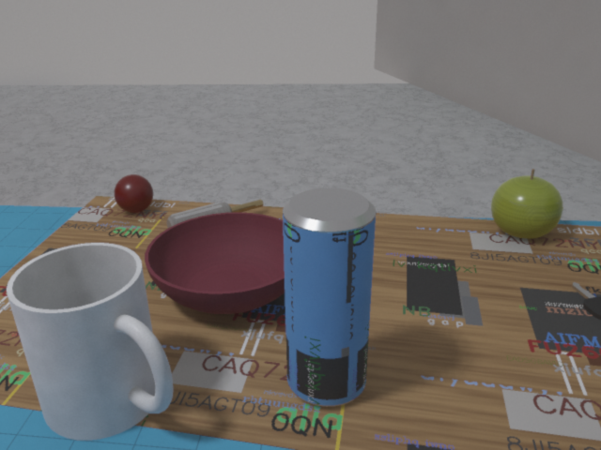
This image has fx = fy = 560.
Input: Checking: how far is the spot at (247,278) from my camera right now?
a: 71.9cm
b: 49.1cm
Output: b: 49.1cm
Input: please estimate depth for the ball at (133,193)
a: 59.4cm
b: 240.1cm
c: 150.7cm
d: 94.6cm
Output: a: 59.4cm
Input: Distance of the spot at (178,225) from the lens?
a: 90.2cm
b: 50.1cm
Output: b: 50.1cm
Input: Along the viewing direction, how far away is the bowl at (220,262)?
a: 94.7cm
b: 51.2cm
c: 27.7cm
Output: b: 51.2cm
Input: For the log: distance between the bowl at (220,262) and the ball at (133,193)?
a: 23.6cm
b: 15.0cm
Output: b: 15.0cm
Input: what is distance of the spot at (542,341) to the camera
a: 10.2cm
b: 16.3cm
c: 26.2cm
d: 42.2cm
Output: d: 42.2cm
